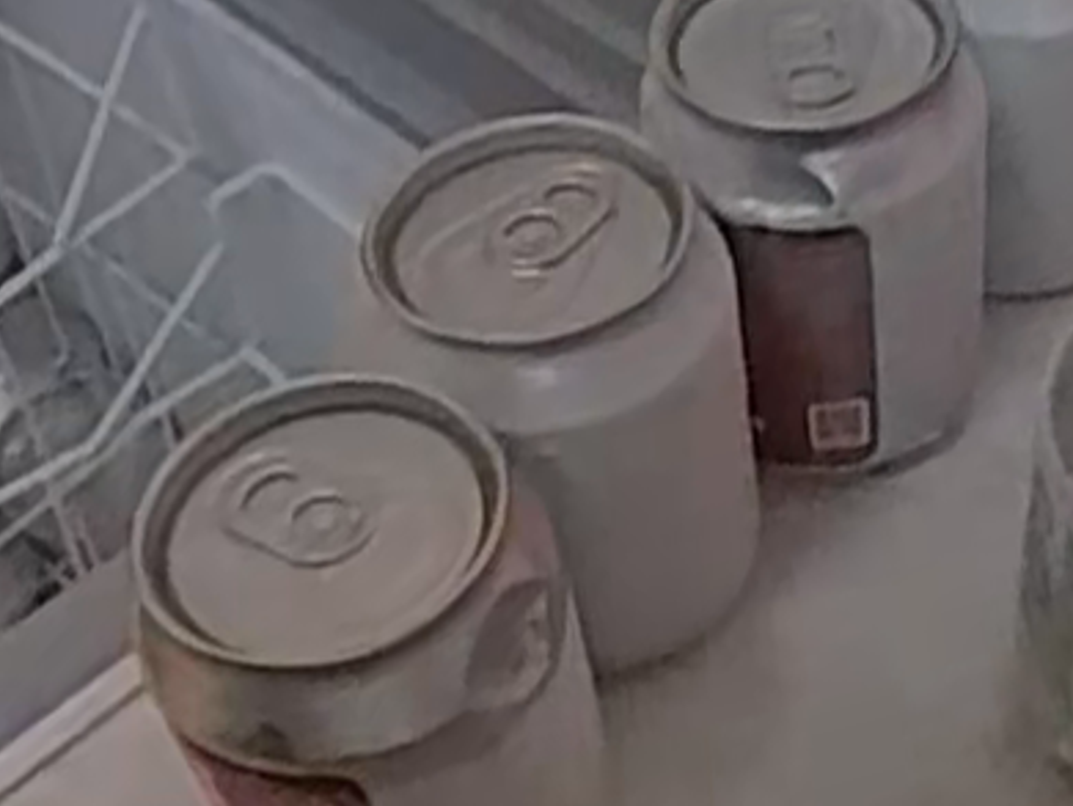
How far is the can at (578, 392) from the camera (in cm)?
36.8
